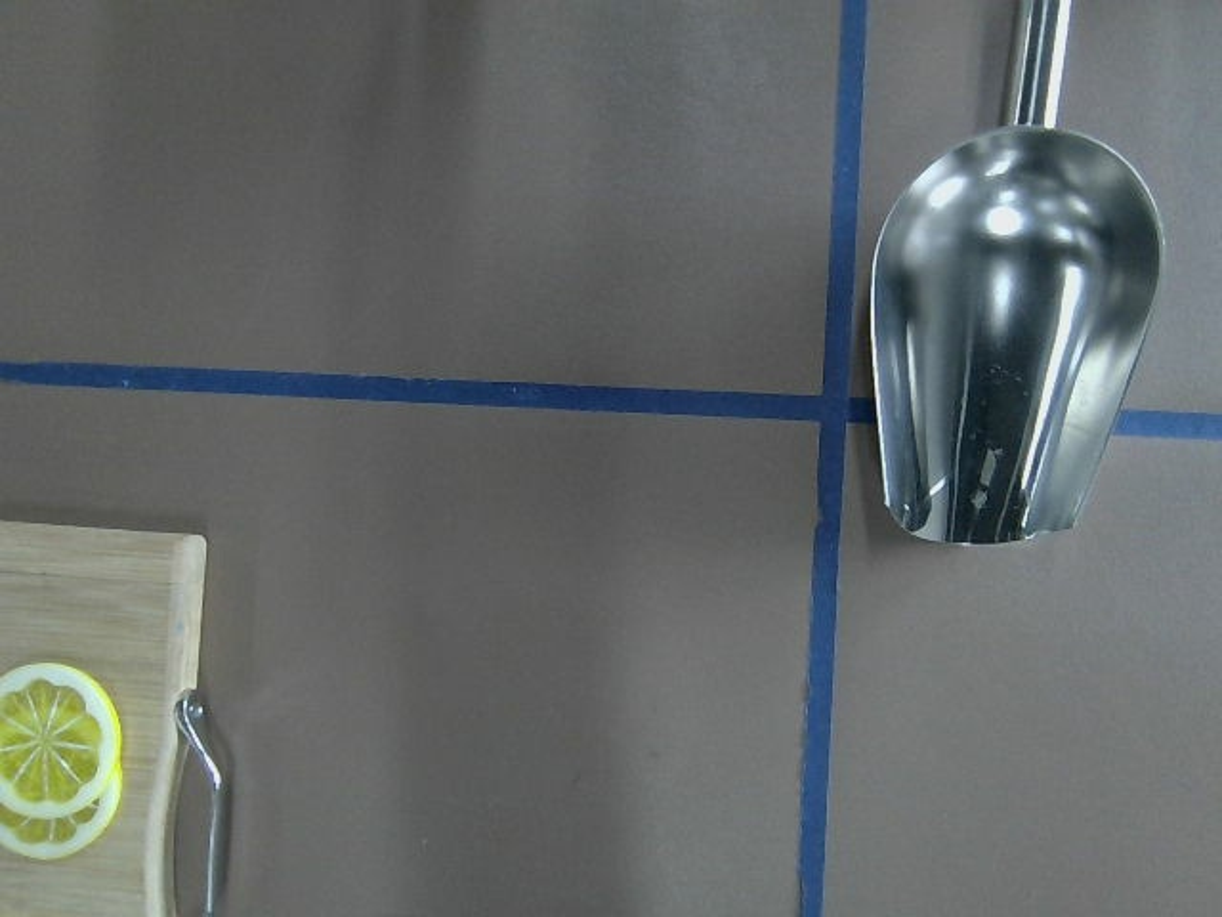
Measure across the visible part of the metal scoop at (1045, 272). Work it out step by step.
Real span ≈ 9.7 cm
Opposite edges: (871, 272), (1159, 272)
Span in pixels = 1159 − 871 = 288 px
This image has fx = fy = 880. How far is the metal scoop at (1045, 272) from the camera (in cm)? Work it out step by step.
Distance from the camera = focal length × real span ÷ span in pixels = 880 × 9.7 ÷ 288 = 29.6 cm
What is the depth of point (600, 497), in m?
0.35
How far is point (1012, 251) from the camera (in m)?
0.31
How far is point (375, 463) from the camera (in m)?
0.36
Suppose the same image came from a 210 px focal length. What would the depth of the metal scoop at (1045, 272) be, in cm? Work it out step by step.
Distance from the camera = focal length × real span ÷ span in pixels = 210 × 9.7 ÷ 288 = 7.1 cm
